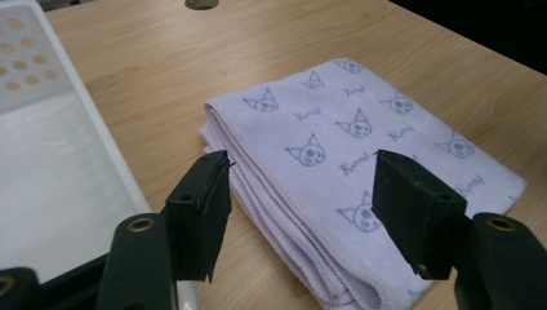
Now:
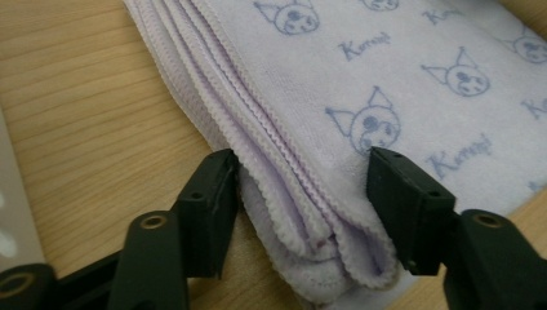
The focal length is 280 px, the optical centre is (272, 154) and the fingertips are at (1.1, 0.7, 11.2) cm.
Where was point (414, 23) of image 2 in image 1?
[383, 143]
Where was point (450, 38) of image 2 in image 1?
[407, 149]
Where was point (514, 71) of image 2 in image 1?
[448, 167]
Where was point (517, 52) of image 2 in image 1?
[451, 151]
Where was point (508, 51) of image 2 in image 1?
[445, 151]
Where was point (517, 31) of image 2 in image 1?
[449, 135]
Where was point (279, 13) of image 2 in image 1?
[301, 152]
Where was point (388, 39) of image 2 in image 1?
[368, 157]
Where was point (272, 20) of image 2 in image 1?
[298, 157]
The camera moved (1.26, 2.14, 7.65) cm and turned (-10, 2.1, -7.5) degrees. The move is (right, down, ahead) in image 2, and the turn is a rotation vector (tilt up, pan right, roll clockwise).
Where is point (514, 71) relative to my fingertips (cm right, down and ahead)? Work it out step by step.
Match in image 1: (448, 167)
Lens distortion: small
With the camera's turn undone = (448, 167) rotated by (10, -2.1, 7.5) degrees = (434, 140)
Disparity in x = 434 - 514 = -80 px
Pixels from centre = 434 - 272 = 162 px
Depth = (focal length · move right - pixels from centre · move ahead) / disparity = (280 · 1.26 - 162 · 7.65) / (-80) = (352.8 - 1239.3) / (-80) = -886.5 / (-80) = 11.1 cm
Right of the camera = (x - centre x) · depth / focal length = (514 - 272) · 11.1 / 280 = 9.6 cm
Down from the camera = (y - centre y) · depth / focal length = (71 - 154) · 11.1 / 280 = -3.3 cm
Offset = (right, down, depth) - fingertips = (9.6, -3.3, 11.1) - (1.1, 0.7, 11.2) = (8.5, -4.0, -0.1) cm
Is that point where the fingertips would close? no
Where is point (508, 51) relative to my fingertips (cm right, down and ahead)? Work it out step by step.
Match in image 1: (445, 151)
Lens distortion: small
With the camera's turn undone = (445, 151) rotated by (10, -2.1, 7.5) degrees = (435, 124)
Disparity in x = 435 - 508 = -73 px
Pixels from centre = 435 - 272 = 163 px
Depth = (focal length · move right - pixels from centre · move ahead) / disparity = (280 · 1.26 - 163 · 7.65) / (-73) = (352.8 - 1246.95) / (-73) = -894.15 / (-73) = 12.2 cm
Right of the camera ≈ 10.4 cm
Down from the camera ≈ -4.6 cm
Offset = (right, down, depth) - fingertips = (10.4, -4.6, 12.2) - (1.1, 0.7, 11.2) = (9.3, -5.3, 1.0) cm
Is that point where the fingertips would close? no
